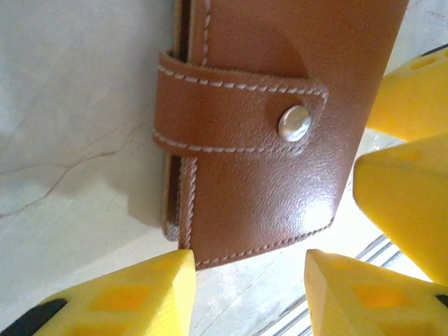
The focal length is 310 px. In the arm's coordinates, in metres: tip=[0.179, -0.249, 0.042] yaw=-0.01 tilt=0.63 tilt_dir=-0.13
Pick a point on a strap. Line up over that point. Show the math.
Strap: at (229, 116)
Spot straight below the gripper: (236, 250)
Offset right in the image ≈ -0.001 m
Offset up in the image ≈ 0.047 m
Image right, in the arm's axes = (cos(yaw), sin(yaw)) = (cos(-0.01), sin(-0.01)) = (1.000, -0.010)
Image up, in the arm's axes = (-sin(yaw), cos(yaw)) = (0.010, 1.000)
Move = offset right × image right + offset up × image up = -0.001 × (1.000, -0.010) + 0.047 × (0.010, 1.000) = (-0.001, 0.047) m
Goal = tip + move = (0.179, -0.249) + (-0.001, 0.047) = (0.178, -0.202) m
Distance to move = √((-0.001)² + 0.047²) = 0.047 m
Lined up before the move (within 0.02 m)? 0.047 ≥ 0.02, so no
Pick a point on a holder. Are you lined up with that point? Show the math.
Holder: at (267, 46)
Spot straight below the gripper: (236, 250)
Offset right in the image ≈ 0.009 m
Offset up in the image ≈ 0.062 m
Image right, in the arm's axes = (cos(yaw), sin(yaw)) = (cos(-0.01), sin(-0.01)) = (1.000, -0.010)
Image up, in the arm's axes = (-sin(yaw), cos(yaw)) = (0.010, 1.000)
Move = offset right × image right + offset up × image up = 0.009 × (1.000, -0.010) + 0.062 × (0.010, 1.000) = (0.010, 0.062) m
Goal = tip + move = (0.179, -0.249) + (0.010, 0.062) = (0.189, -0.187) m
Distance to move = √(0.010² + 0.062²) = 0.063 m
Lined up (within 0.02 m)? 0.063 ≥ 0.02, so no
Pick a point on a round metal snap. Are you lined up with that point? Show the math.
Round metal snap: at (295, 123)
Spot straight below the gripper: (236, 250)
Offset right in the image ≈ 0.017 m
Offset up in the image ≈ 0.041 m
Image right, in the arm's axes = (cos(yaw), sin(yaw)) = (cos(-0.01), sin(-0.01)) = (1.000, -0.010)
Image up, in the arm's axes = (-sin(yaw), cos(yaw)) = (0.010, 1.000)
Move = offset right × image right + offset up × image up = 0.017 × (1.000, -0.010) + 0.041 × (0.010, 1.000) = (0.017, 0.041) m
Goal = tip + move = (0.179, -0.249) + (0.017, 0.041) = (0.196, -0.208) m
Distance to move = √(0.017² + 0.041²) = 0.044 m
Lined up (within 0.02 m)? 0.044 ≥ 0.02, so no
